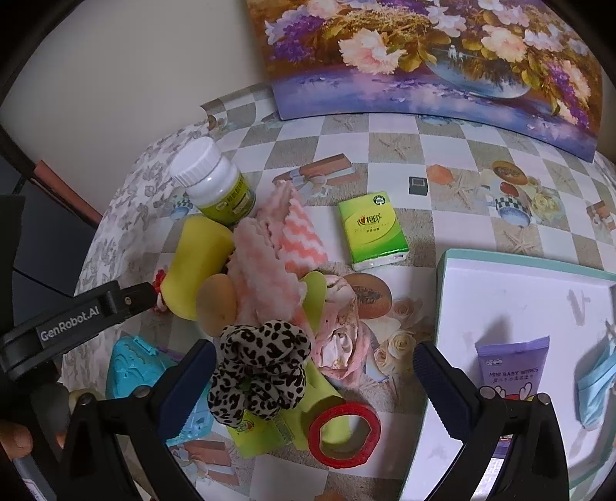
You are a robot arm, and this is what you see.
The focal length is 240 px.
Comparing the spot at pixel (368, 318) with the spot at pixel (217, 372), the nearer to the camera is the spot at pixel (217, 372).
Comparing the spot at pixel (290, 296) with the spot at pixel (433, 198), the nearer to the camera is the spot at pixel (290, 296).
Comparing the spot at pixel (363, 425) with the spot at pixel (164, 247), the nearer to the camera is the spot at pixel (363, 425).
